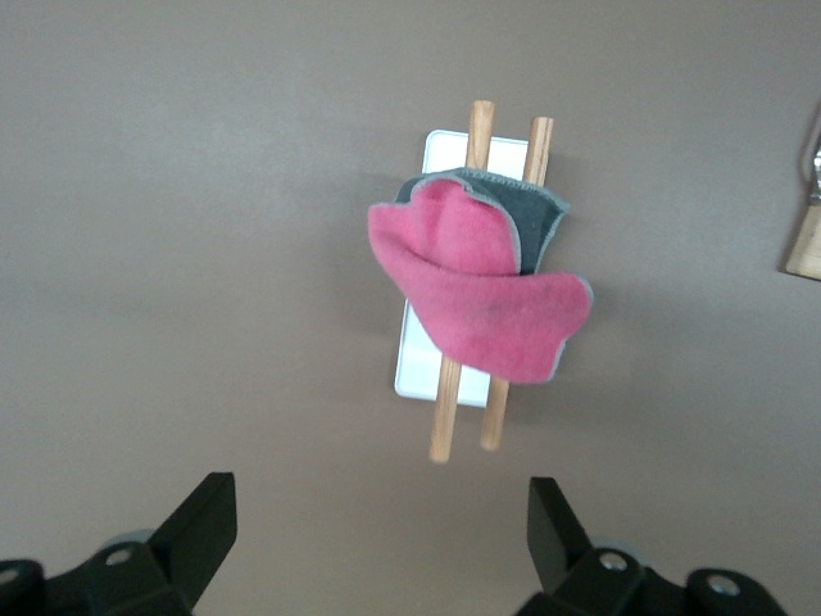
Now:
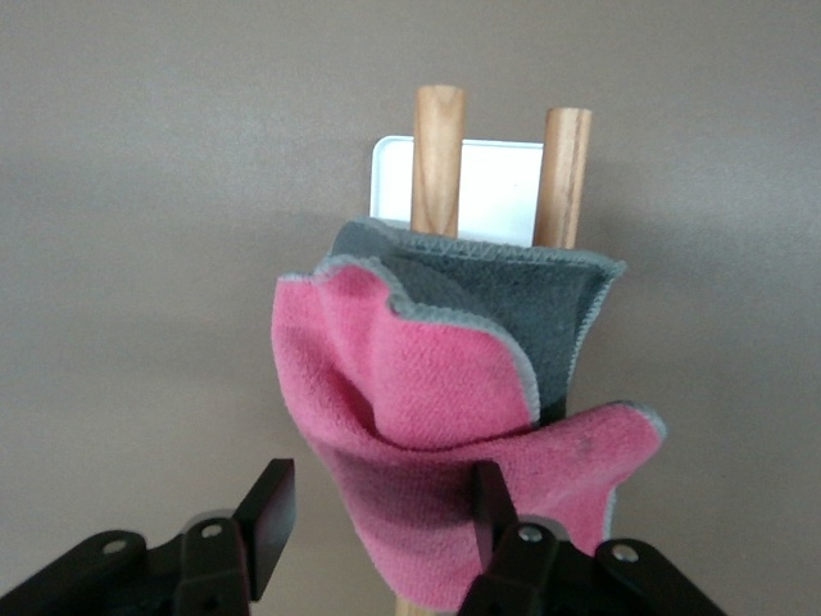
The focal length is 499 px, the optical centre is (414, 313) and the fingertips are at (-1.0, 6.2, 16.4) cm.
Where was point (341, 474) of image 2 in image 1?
[418, 291]
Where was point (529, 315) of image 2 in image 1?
[518, 213]
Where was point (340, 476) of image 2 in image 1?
[417, 293]
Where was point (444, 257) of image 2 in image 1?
[481, 179]
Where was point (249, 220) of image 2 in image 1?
[342, 177]
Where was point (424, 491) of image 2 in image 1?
[463, 296]
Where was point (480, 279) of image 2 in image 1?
[497, 191]
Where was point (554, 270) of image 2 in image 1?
[531, 194]
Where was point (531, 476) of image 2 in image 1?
[518, 296]
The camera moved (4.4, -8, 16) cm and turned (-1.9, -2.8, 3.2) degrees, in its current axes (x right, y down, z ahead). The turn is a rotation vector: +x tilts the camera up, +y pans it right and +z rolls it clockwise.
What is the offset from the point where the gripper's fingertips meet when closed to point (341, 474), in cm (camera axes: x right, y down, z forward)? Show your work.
Match in image 1: (418, 291)
Lens distortion: small
Corrected for the turn = (418, 291) rotated by (1.9, 2.8, -3.2) degrees = (441, 273)
Parallax in y = 273 − 474 = -201 px
Pixels from centre = 273 − 313 = -40 px
Depth = (focal length × move down − pixels from centre × move ahead) / parallax = (499 × (-8) − (-40) × 16) / (-201) = (-3992 − (-640)) / (-201) = -3352 / (-201) = 16.7 cm
Right of the camera = (x − centre x) × depth / focal length = (341 − 414) × 16.7 / 499 = -2.4 cm
Down from the camera = (y − centre y) × depth / focal length = (474 − 313) × 16.7 / 499 = 5.4 cm
Offset = (right, down, depth) − fingertips = (-2.4, 5.4, 16.7) − (-1.0, 6.2, 16.4) = (-1.4, -0.8, 0.3) cm
Would closing now pinch that exact spot? yes
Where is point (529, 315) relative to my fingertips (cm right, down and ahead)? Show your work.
Match in image 1: (518, 213)
Lens distortion: small
Corrected for the turn = (518, 213) rotated by (1.9, 2.8, -3.2) degrees = (538, 188)
Parallax in y = 188 − 315 = -127 px
Pixels from centre = 188 − 313 = -125 px
Depth = (focal length × move down − pixels from centre × move ahead) / parallax = (499 × (-8) − (-125) × 16) / (-127) = (-3992 − (-2000)) / (-127) = -1992 / (-127) = 15.7 cm
Right of the camera = (x − centre x) × depth / focal length = (529 − 414) × 15.7 / 499 = 3.6 cm
Down from the camera = (y − centre y) × depth / focal length = (315 − 313) × 15.7 / 499 = 0.1 cm
Offset = (right, down, depth) − fingertips = (3.6, 0.1, 15.7) − (-1.0, 6.2, 16.4) = (4.6, -6.1, -0.7) cm
Would closing now pinch that exact spot? no
